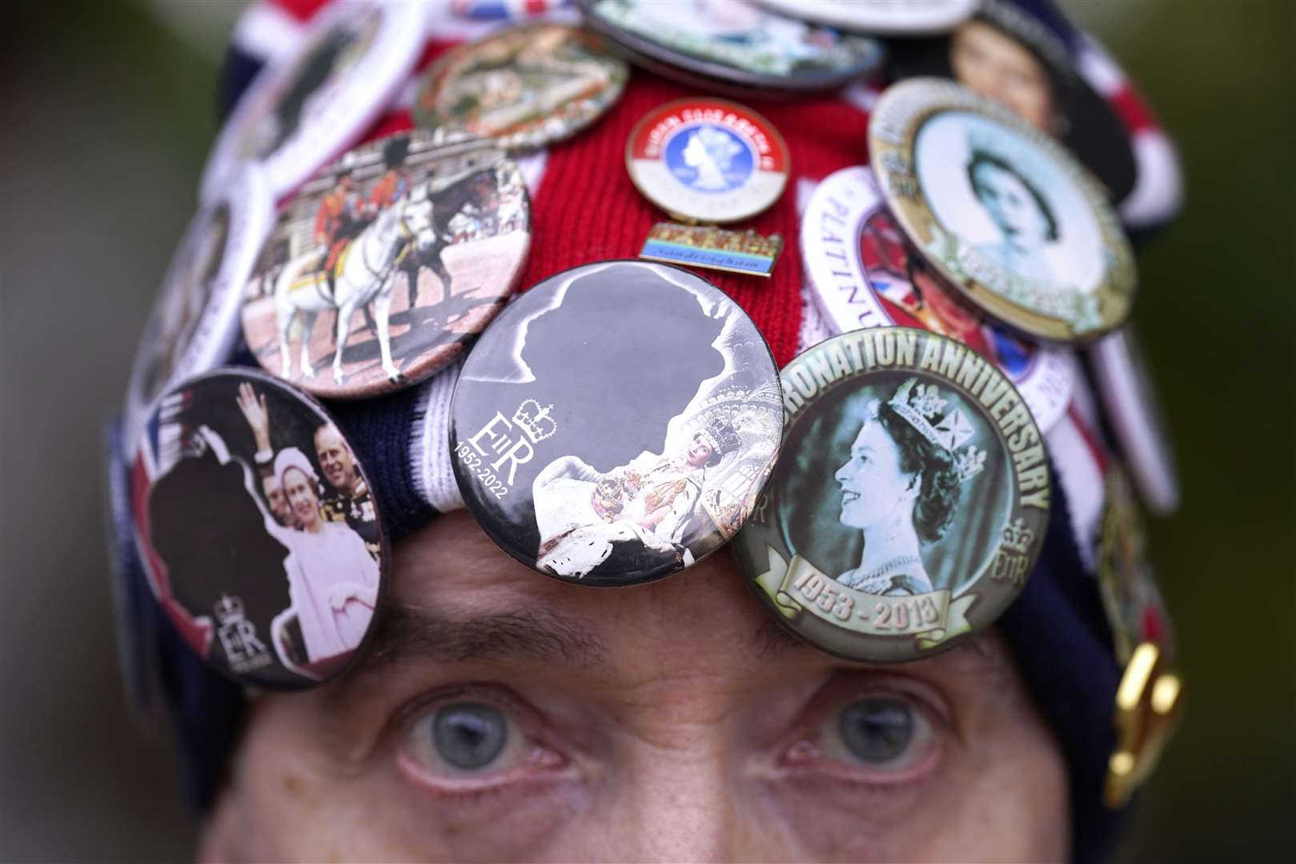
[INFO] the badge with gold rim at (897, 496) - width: 5.1 centimetres
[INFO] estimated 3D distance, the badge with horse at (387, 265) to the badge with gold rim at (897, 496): 8.8 centimetres
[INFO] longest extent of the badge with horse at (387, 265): 5.1 centimetres
